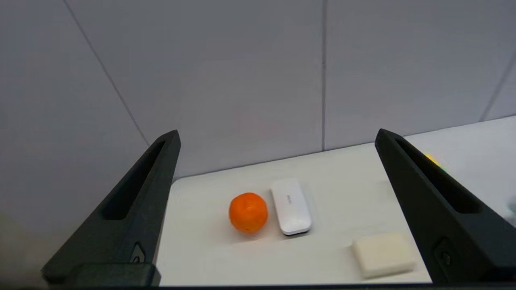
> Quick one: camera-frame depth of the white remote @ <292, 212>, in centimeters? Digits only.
51.0
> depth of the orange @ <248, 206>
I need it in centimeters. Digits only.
48.8
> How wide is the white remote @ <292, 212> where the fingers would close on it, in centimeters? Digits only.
6.2
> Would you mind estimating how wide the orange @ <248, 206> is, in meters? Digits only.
0.073
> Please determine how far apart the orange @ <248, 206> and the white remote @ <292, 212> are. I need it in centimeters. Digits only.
9.1
